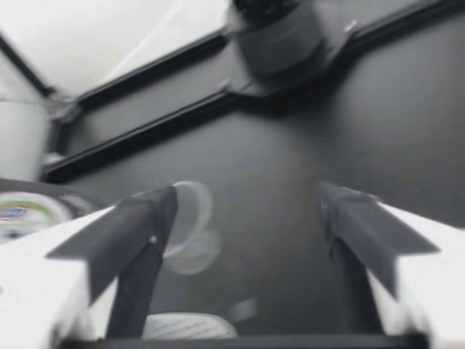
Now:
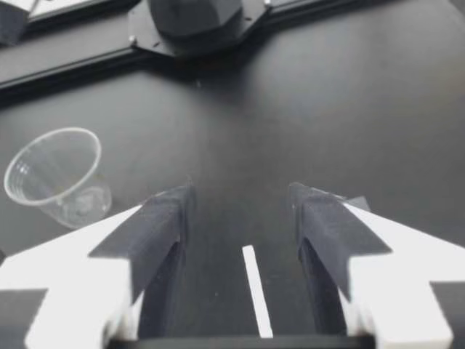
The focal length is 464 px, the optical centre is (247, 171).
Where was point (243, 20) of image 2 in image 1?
[327, 50]
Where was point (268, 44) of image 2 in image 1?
[354, 70]
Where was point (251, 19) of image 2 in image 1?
[335, 48]
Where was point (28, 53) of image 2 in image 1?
[132, 106]
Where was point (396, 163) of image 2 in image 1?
out of view
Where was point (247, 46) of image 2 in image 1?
[333, 74]
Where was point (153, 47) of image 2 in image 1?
[243, 89]
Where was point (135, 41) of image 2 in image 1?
[226, 84]
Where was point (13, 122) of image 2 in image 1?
[127, 173]
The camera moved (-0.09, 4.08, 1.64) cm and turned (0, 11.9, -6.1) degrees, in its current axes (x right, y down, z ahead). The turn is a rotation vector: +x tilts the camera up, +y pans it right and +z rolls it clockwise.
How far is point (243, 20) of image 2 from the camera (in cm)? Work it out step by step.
Same point in image 1: (327, 50)
Lens distortion: small
Without the rotation = (327, 50) rotated by (0, -11.9, 6.1) degrees = (242, 56)
Parallax in y = 56 − 20 = 36 px
Pixels from centre = 56 − 171 = -115 px
Depth = (focal length × move down − pixels from centre × move ahead) ÷ parallax = (464 × 4.08 − (-115) × 1.64) ÷ 36 = (1893.12 − (-188.6)) ÷ 36 = 2081.72 ÷ 36 = 57.8 cm
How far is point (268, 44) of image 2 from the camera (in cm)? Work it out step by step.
Same point in image 1: (354, 70)
Lens distortion: small
Without the rotation = (354, 70) rotated by (0, -11.9, 6.1) degrees = (266, 79)
Parallax in y = 79 − 44 = 35 px
Pixels from centre = 79 − 171 = -92 px
Depth = (focal length × move down − pixels from centre × move ahead) ÷ parallax = (464 × 4.08 − (-92) × 1.64) ÷ 35 = (1893.12 − (-150.88)) ÷ 35 = 2044 ÷ 35 = 58.4 cm
